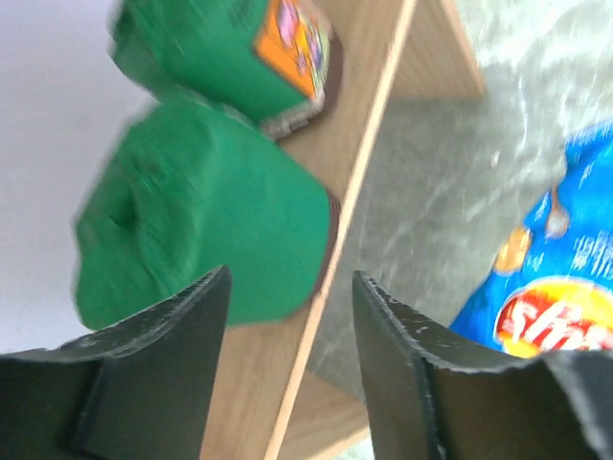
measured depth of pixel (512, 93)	40.0 centimetres.
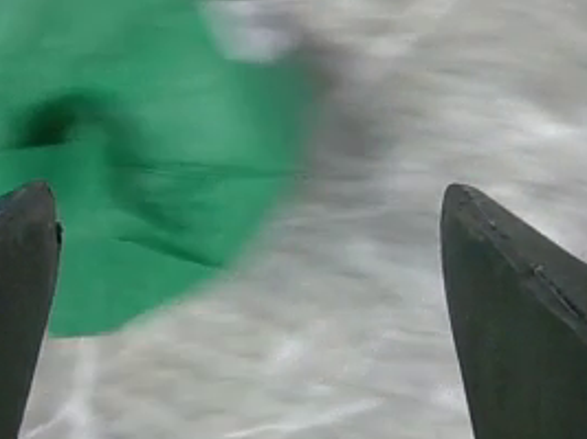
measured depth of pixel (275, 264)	36.3 centimetres.
